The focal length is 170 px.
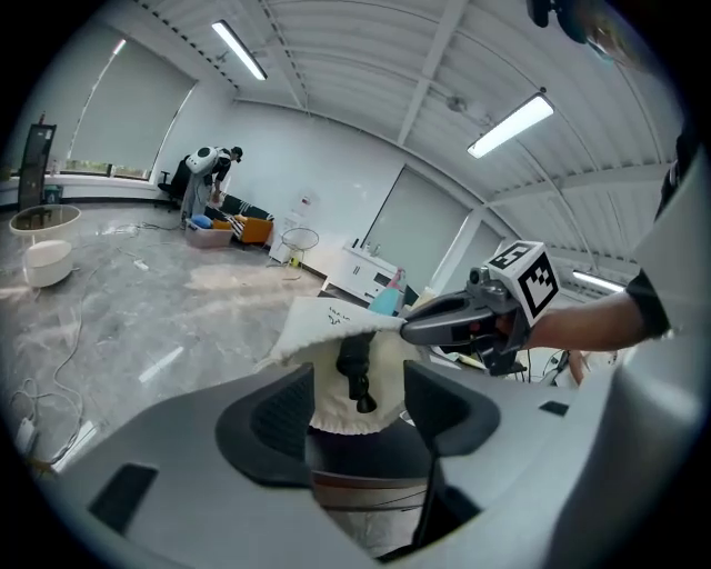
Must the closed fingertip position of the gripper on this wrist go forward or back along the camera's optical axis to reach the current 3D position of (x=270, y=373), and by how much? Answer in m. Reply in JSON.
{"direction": "back", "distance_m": 0.044}

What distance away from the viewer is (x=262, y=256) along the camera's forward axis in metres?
2.497

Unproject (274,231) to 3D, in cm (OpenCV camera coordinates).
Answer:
(-146.2, -93.9, 279.6)

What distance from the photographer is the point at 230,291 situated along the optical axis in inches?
54.05

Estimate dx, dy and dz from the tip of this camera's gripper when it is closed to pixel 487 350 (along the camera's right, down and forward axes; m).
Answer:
(0.150, 0.028, 0.053)

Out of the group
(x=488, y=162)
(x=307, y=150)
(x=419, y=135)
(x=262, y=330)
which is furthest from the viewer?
(x=307, y=150)

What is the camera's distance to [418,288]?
3.152 m

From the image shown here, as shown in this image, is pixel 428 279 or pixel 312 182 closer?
pixel 312 182

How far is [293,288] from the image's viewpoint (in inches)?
83.09

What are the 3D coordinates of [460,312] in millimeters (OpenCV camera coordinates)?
(117, 33, 167)

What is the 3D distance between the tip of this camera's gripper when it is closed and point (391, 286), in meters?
0.425

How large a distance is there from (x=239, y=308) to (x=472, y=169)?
3.593 meters

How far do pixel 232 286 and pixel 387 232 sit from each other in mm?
2463

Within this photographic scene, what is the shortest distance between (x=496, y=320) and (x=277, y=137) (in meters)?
3.856

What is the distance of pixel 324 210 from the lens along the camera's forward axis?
2700 millimetres

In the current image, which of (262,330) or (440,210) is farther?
(440,210)

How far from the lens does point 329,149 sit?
2420mm

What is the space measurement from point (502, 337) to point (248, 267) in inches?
94.43

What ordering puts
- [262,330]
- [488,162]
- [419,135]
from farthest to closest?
[419,135], [488,162], [262,330]

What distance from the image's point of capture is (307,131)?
231.8 centimetres

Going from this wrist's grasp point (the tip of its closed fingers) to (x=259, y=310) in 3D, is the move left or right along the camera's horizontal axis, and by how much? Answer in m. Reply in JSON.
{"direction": "left", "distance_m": 0.880}

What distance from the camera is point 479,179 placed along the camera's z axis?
2.149m

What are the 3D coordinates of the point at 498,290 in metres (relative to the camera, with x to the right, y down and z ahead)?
(0.158, 0.008, 0.152)

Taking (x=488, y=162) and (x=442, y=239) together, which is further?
(x=442, y=239)

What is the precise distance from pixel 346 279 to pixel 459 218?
243.2 centimetres

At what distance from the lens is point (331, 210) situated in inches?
106.30

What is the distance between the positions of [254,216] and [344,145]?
201.5cm
